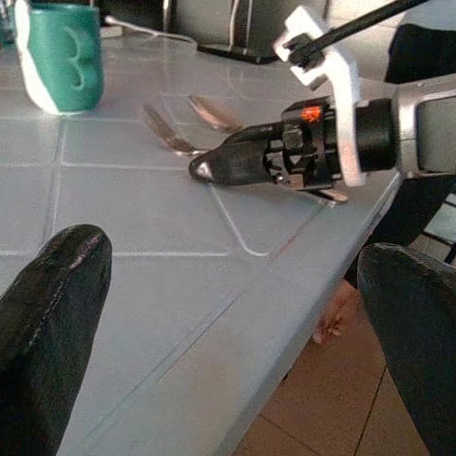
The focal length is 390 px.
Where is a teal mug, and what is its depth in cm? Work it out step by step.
Position in the image: (57, 33)
Edges: (20, 58), (100, 53)
Size in the image = √((100 − 20)² + (58 − 53)²) = 80 px
Real size ≈ 7.1 cm
Distance from the camera = focal length × real size / size in the image = 390 × 7.1 / 80 = 34.6 cm
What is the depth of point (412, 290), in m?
0.079
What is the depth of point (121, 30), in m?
0.773
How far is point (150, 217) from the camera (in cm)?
24.0
